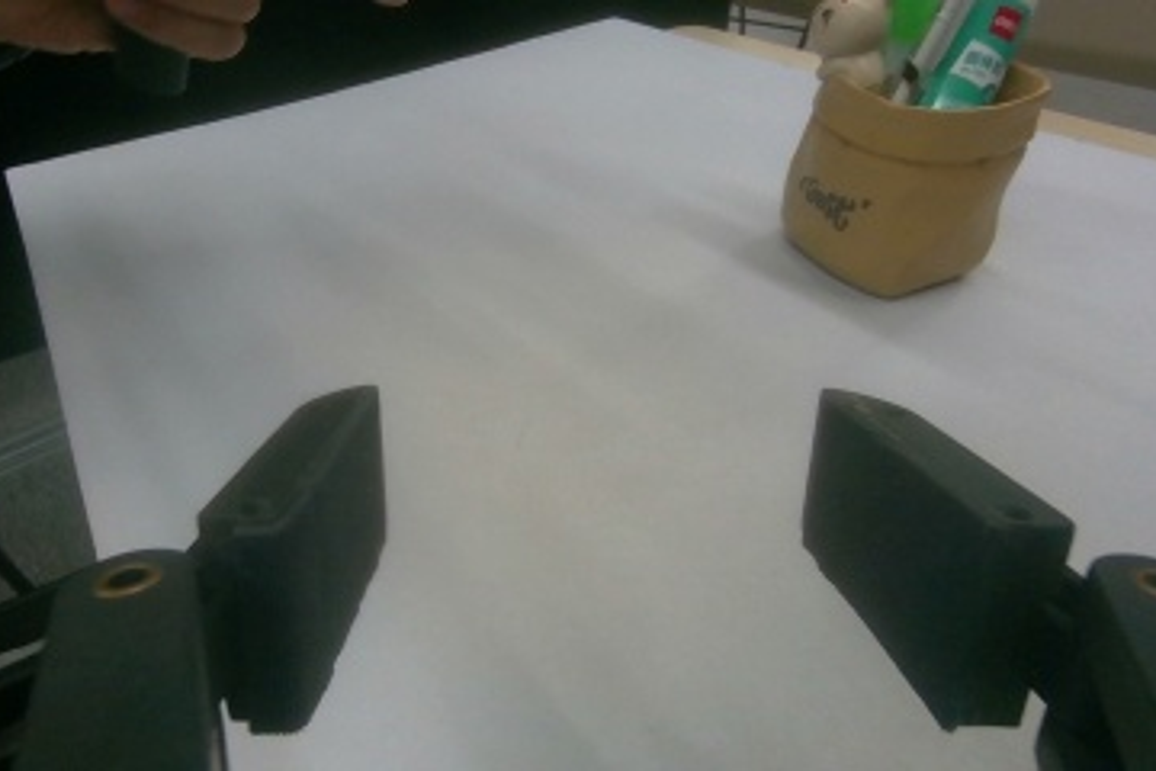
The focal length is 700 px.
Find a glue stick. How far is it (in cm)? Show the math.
Location: (964, 81)
Edges: (955, 41), (1006, 67)
Span in pixels = sqrt((1006 - 955)^2 + (67 - 41)^2) = 57 px
Physical span: about 2.0 cm
Distance from the camera = focal length * physical span / span in pixels = 700 * 2.0 / 57 = 24.6 cm
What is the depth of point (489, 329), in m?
0.285
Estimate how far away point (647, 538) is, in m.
0.203
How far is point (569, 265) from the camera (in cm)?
31.9
